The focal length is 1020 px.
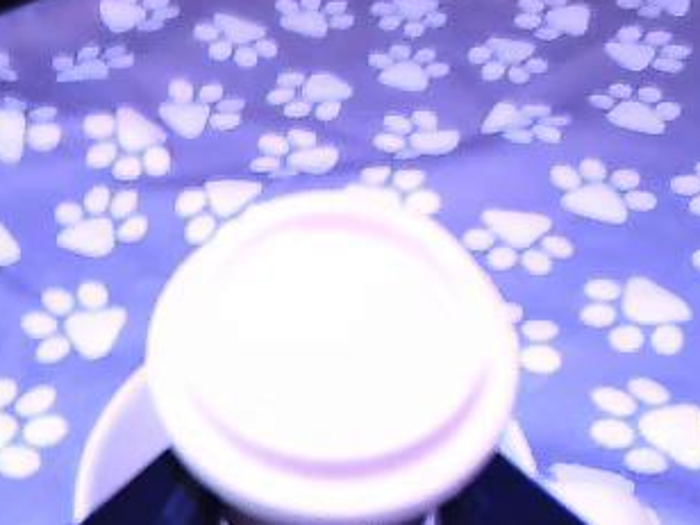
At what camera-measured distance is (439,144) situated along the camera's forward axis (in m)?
0.382

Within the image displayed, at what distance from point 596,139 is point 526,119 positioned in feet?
0.088

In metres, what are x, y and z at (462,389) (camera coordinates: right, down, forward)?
(0.010, 0.012, 0.096)

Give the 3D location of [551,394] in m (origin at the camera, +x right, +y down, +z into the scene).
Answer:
(0.057, 0.038, 0.301)

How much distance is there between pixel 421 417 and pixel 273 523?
0.055 ft

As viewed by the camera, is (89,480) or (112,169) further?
(112,169)

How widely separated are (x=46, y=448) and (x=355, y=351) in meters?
0.206

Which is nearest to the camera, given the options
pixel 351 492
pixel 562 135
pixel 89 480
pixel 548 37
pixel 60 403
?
pixel 351 492

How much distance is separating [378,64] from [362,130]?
45 mm

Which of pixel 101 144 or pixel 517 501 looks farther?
pixel 101 144

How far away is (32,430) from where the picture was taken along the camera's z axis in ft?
0.929

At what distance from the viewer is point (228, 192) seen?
1.166 ft

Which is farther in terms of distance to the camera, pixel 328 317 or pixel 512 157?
pixel 512 157

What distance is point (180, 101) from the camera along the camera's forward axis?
1.285 ft

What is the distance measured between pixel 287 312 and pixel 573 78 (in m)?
0.341

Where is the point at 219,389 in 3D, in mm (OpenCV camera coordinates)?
(-12, 12, 93)

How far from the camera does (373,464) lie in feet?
0.303

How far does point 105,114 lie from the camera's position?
375mm

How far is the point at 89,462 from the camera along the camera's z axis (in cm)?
18.7

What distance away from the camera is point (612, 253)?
0.344m

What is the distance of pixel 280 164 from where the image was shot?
1.214 ft

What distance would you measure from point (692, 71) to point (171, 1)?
0.216 metres

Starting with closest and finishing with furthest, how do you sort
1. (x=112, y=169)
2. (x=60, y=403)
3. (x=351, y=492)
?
(x=351, y=492) < (x=60, y=403) < (x=112, y=169)
